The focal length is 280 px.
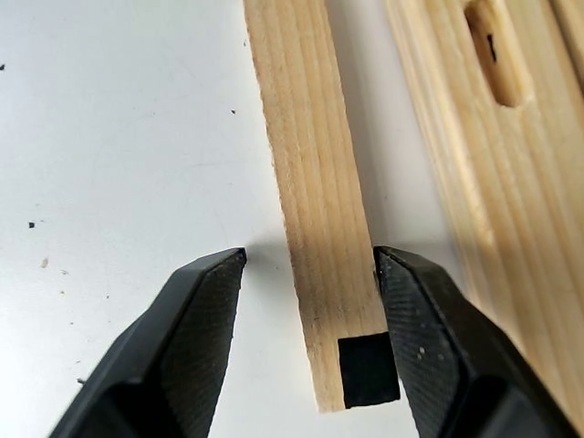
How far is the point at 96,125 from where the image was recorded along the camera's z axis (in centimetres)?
10.3

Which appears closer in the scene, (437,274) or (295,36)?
(437,274)

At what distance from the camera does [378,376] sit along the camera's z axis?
9.2cm

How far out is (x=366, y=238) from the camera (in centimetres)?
9.5

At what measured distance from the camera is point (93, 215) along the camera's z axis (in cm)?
10.2

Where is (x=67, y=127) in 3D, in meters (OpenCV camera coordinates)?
(-0.087, -0.041, 0.103)

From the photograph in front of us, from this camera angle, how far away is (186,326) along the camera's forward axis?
6.1 cm

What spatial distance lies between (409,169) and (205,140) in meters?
0.08

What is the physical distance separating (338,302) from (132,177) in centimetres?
8.7

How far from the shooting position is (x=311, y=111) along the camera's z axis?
0.321 ft

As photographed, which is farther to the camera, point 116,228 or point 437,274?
point 116,228

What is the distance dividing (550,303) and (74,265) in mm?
167

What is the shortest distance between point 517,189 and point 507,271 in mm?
28

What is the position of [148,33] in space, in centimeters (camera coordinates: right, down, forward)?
(-5.8, -7.7, 10.5)

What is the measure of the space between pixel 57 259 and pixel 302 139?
9.9cm

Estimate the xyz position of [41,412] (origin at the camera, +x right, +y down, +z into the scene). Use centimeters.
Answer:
(-9.4, 6.4, 9.8)

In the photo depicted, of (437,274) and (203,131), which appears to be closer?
(437,274)

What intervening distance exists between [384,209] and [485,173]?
34mm

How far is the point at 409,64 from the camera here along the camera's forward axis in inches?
4.10

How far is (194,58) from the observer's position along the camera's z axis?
105 millimetres

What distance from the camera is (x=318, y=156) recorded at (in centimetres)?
9.7
